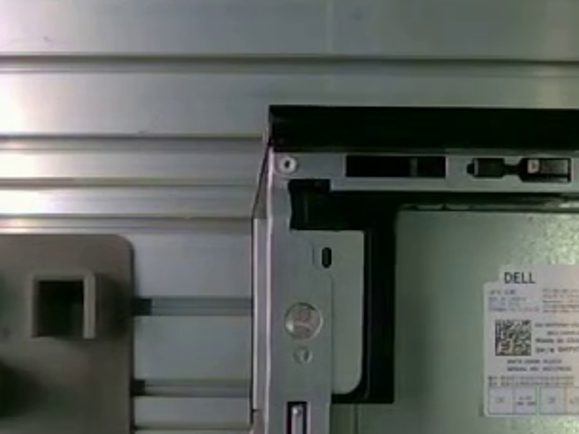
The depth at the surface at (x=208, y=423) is 35.8 centimeters.
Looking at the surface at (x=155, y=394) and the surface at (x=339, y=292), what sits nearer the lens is the surface at (x=339, y=292).
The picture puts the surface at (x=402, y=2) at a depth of 39.2 centimeters.
